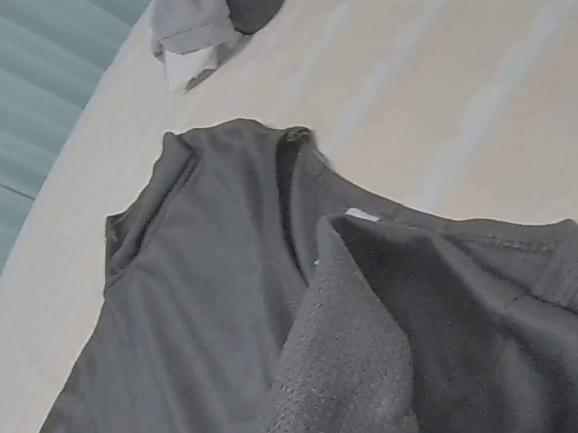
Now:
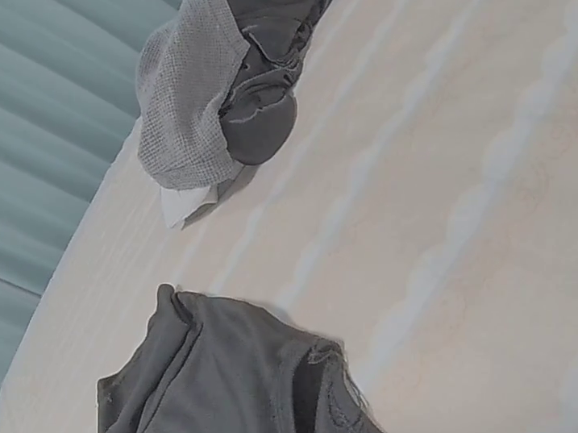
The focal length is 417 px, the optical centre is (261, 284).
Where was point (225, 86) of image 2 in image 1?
out of view
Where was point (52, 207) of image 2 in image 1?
[48, 113]
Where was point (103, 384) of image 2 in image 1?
[110, 220]
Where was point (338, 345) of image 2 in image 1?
[309, 130]
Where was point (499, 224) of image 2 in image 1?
[428, 36]
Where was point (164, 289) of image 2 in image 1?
[168, 136]
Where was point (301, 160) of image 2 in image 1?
[290, 23]
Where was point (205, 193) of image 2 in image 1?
[207, 55]
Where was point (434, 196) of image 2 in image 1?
[387, 27]
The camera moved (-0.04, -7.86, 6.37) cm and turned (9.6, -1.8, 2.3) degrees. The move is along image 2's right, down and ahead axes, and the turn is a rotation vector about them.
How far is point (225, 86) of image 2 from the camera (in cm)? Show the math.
Match in image 1: out of view, so can't triangulate
Depth ≈ 33.4 cm
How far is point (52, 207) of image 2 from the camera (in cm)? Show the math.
Match in image 1: (48, 113)
Lens distortion: too large to triangulate
Depth ≈ 145.2 cm
